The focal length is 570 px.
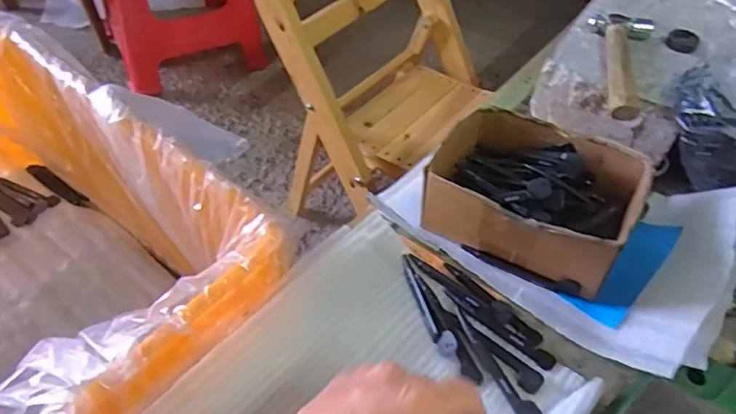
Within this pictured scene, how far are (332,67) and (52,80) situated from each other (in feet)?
3.239

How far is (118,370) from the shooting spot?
0.372 metres

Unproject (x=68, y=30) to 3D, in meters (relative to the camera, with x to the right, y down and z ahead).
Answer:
(-0.797, -0.472, 1.522)

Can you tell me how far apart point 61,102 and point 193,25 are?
0.800 metres

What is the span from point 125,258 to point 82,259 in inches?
1.75

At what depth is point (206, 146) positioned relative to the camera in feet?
2.303

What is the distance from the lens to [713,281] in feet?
1.402

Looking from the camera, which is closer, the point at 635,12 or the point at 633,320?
the point at 633,320

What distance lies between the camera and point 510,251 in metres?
0.463

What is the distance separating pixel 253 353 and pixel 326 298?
0.236 ft

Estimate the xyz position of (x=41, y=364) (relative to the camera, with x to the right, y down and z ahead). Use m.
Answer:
(-0.223, 0.107, 0.390)

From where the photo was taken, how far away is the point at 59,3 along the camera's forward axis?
1546mm

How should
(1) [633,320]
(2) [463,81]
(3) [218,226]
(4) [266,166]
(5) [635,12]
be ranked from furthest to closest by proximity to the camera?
(4) [266,166], (2) [463,81], (5) [635,12], (3) [218,226], (1) [633,320]

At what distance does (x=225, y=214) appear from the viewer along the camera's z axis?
47.4cm

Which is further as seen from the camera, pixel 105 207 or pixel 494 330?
pixel 105 207

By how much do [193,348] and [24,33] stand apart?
0.417 metres

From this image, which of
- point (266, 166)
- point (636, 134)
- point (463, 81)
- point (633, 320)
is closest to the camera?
point (633, 320)

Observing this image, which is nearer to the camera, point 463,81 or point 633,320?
point 633,320

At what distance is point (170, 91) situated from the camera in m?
1.395

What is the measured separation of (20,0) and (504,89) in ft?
4.690

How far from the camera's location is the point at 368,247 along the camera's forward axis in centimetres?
47.9

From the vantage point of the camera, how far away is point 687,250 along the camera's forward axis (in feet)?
1.514

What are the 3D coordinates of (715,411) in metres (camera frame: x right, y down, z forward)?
(0.224, 0.132, 0.368)
